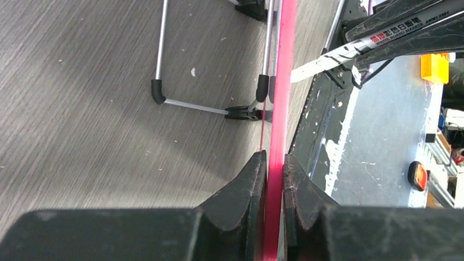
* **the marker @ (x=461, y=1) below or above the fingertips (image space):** above
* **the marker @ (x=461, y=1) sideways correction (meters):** 0.10 right
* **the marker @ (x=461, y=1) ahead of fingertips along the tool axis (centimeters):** 7
